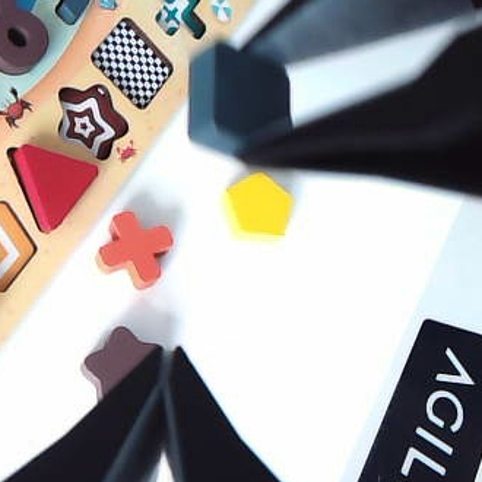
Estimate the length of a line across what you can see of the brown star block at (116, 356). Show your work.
Actual size ~ 2.9 cm
Endpoints: (90, 380), (138, 338)
Size in pixels = sqrt((138 - 90)**2 + (380 - 338)**2) = 64 px
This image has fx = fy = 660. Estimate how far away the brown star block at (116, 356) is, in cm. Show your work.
Distance from the camera = focal length * actual size / size in pixels = 660 * 2.9 / 64 = 29.9 cm
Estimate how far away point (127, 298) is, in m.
0.316
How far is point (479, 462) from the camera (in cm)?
38.8
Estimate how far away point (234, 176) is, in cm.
35.9
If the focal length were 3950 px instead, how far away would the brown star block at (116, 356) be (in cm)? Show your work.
Distance from the camera = focal length * actual size / size in pixels = 3950 * 2.9 / 64 = 179.0 cm
